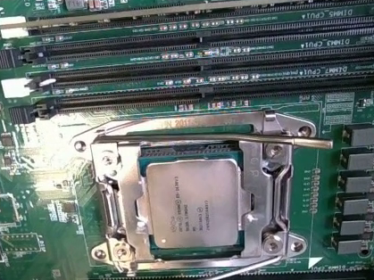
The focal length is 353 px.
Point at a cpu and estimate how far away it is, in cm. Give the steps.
Pixel: (194, 204)
Edges: (148, 205), (241, 202)
Apparent span = √((241 - 148)² + (205 - 202)²) = 93 px
Physical span ≈ 4.0 cm
Distance = focal length · physical span / apparent span = 353 · 4.0 / 93 = 15.2 cm
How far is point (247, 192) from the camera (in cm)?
15.1
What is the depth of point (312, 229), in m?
0.164
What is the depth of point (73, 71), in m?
0.139
